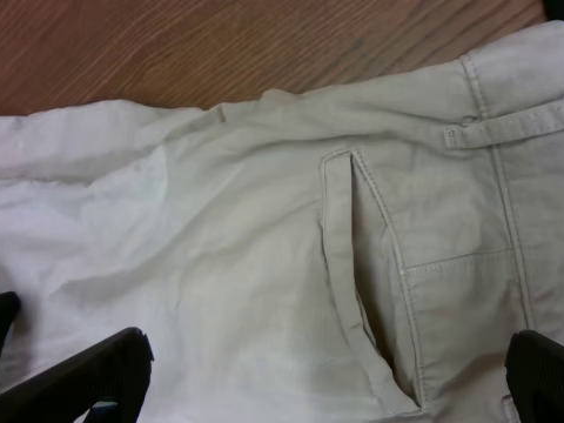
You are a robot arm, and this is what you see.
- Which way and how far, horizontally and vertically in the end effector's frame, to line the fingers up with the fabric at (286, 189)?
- left 2.9 cm / down 2.2 cm
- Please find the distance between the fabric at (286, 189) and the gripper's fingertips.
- 17.0 cm
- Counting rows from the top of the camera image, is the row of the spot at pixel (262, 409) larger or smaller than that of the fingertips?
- larger
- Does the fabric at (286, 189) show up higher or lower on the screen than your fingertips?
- higher
